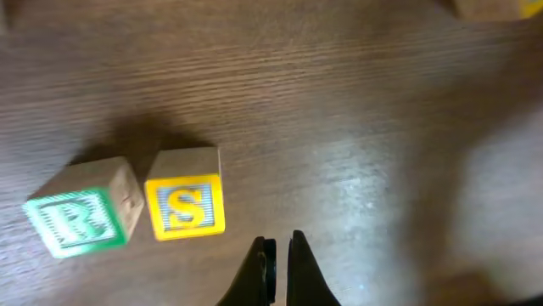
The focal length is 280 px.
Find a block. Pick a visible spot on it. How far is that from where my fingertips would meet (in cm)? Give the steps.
Where the fingertips would meet: at (269, 251), depth ≈ 9.5 cm
Block: at (83, 208), depth ≈ 11.1 cm
Forward = object depth - fingertip depth = 11.1 - 9.5 = 1.6 cm
Right of the fingertips ≈ -7.6 cm
Down from the fingertips ≈ -1.1 cm
Straight-line distance = √(forward² + right² + down²) = √(1.6² + (-7.6)² + (-1.1)²) = 7.8 cm
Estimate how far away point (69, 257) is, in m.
0.152
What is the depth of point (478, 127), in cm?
17.0
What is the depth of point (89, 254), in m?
0.154
